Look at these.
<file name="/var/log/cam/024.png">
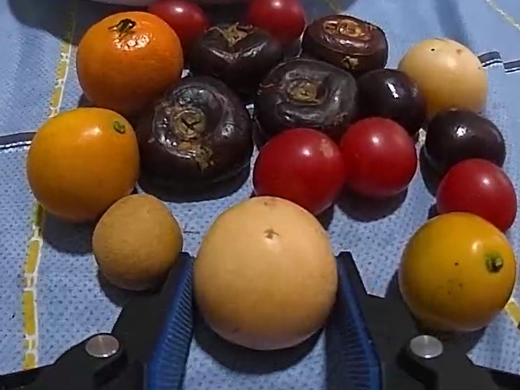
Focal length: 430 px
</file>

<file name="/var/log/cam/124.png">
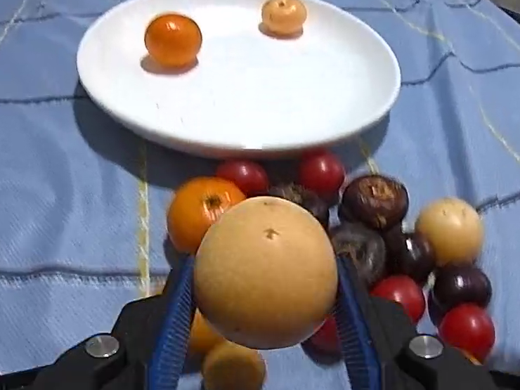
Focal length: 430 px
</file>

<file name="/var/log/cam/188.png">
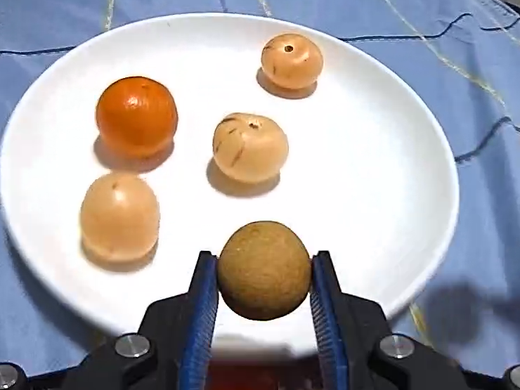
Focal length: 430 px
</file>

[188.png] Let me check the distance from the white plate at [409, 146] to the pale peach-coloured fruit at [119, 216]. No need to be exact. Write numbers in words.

One hundred seventy-nine millimetres

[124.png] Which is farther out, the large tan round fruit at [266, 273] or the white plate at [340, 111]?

The white plate

